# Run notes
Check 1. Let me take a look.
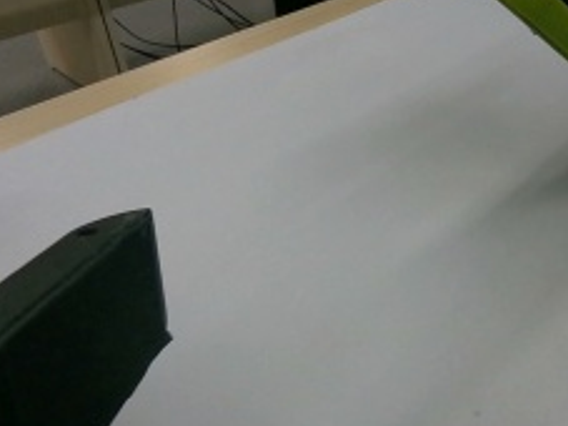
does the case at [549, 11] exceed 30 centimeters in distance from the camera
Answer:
No.
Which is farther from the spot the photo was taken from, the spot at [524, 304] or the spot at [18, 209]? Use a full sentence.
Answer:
Of the spot at [524, 304] and the spot at [18, 209], the one farther from the camera is the spot at [18, 209].
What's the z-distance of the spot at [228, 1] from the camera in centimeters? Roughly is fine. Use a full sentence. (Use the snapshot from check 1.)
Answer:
From the look of it, the spot at [228, 1] is 244 centimeters from the camera.
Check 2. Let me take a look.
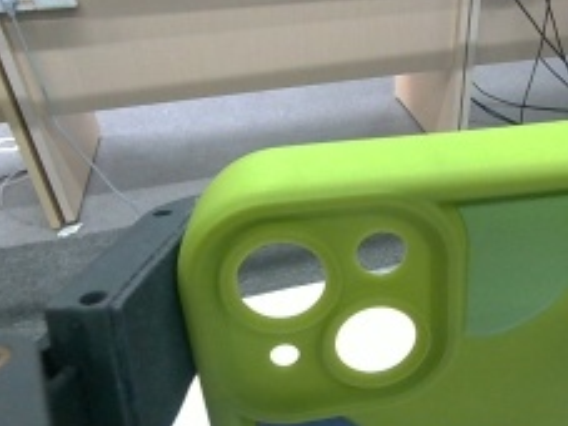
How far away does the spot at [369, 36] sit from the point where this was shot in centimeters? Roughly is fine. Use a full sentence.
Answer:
In this image, the depth of the spot at [369, 36] is roughly 149 centimeters.
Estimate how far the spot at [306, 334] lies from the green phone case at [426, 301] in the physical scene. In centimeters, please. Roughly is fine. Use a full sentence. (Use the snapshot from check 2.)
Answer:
distance from the green phone case at [426, 301] to the spot at [306, 334] is roughly 2 centimeters
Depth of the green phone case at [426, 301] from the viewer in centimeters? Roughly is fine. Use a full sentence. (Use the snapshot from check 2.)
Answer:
The z-distance from the camera to the green phone case at [426, 301] is 8 centimeters.
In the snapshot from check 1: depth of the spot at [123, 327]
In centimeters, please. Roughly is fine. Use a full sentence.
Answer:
The spot at [123, 327] appears at a camera distance of 8 centimeters.
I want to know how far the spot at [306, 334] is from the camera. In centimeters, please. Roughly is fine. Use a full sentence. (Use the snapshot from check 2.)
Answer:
The distance between the lens and the spot at [306, 334] is 8 centimeters.
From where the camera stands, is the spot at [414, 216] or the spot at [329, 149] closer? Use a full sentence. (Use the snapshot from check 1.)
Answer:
Looking at the spot at [414, 216] and the spot at [329, 149], what sits nearer the lens is the spot at [414, 216].
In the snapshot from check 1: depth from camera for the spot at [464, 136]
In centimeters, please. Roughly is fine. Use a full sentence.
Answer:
The distance between the lens and the spot at [464, 136] is 37 centimeters.
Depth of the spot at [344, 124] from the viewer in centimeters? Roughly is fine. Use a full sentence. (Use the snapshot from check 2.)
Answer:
The spot at [344, 124] has a depth from the camera of 210 centimeters.
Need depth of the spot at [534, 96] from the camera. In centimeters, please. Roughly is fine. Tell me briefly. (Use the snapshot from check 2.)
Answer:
The camera depth at the spot at [534, 96] is 199 centimeters.
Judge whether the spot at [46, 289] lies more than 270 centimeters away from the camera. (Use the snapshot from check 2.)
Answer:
No.
